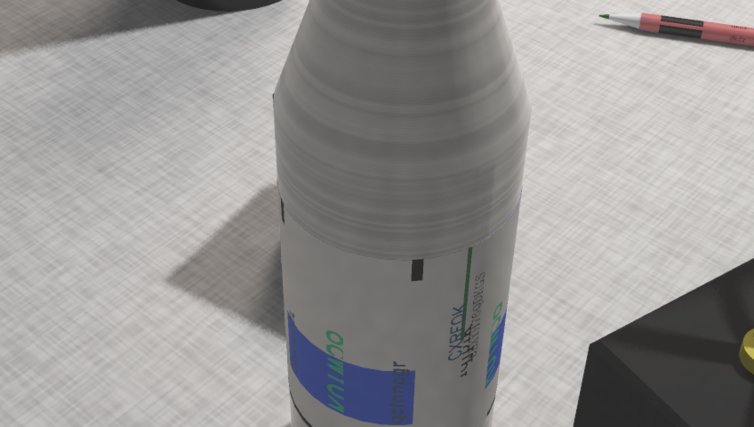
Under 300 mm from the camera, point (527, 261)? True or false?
false
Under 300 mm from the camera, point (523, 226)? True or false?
false
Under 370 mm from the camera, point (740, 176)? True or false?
false
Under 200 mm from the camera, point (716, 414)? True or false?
false
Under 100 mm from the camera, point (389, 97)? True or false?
false
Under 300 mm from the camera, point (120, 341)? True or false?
false
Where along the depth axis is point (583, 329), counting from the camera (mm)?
403
